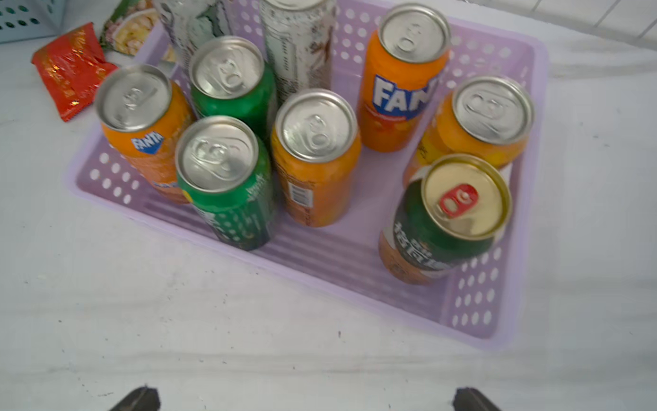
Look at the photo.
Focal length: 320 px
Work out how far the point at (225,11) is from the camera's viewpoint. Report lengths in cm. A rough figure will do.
26 cm.
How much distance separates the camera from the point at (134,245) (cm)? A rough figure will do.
30 cm.
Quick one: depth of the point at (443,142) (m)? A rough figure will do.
0.24 m.
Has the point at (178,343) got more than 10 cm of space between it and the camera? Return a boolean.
True
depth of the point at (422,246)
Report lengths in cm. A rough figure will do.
22 cm.
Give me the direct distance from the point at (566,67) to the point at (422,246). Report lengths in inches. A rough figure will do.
13 in.
